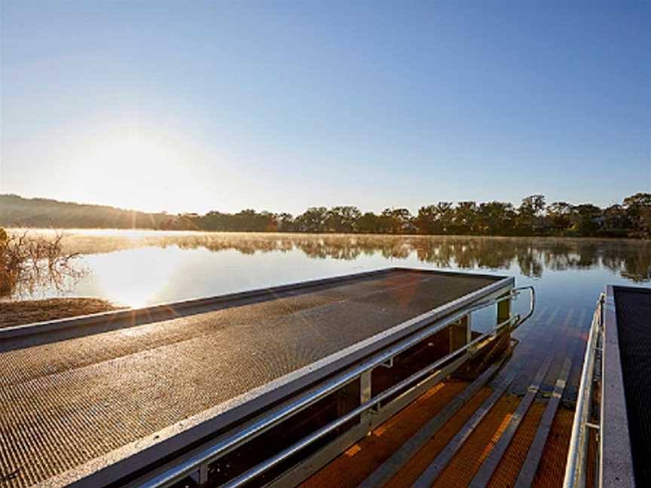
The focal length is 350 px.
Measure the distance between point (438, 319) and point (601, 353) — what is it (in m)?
1.16

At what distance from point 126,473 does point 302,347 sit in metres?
1.31

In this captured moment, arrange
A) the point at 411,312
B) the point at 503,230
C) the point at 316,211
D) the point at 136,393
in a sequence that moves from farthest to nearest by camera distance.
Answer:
the point at 316,211
the point at 503,230
the point at 411,312
the point at 136,393

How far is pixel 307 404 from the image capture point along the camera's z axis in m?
1.57

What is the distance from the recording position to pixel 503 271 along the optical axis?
520 inches

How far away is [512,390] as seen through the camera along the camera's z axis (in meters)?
3.36

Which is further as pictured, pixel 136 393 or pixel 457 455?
pixel 457 455

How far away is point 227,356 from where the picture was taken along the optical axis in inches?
84.4

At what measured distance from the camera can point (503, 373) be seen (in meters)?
3.76

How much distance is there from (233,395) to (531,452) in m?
1.92

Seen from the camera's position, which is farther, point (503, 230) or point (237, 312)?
point (503, 230)

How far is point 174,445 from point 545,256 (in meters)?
23.0

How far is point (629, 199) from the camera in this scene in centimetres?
4184

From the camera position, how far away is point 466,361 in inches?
154

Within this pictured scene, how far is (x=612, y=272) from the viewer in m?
13.3

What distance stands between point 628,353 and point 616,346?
0.07 meters

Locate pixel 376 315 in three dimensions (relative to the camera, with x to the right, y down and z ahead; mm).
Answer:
(452, 639, 3145)

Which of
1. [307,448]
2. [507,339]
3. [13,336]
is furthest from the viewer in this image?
[507,339]

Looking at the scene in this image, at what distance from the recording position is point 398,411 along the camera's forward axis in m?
2.63

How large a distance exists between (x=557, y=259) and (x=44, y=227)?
27294 millimetres

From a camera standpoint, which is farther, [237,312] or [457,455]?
[237,312]

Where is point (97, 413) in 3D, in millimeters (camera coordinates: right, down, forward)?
(-931, 691, 1446)

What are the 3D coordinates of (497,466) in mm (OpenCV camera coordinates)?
(1020, 1319, 2098)
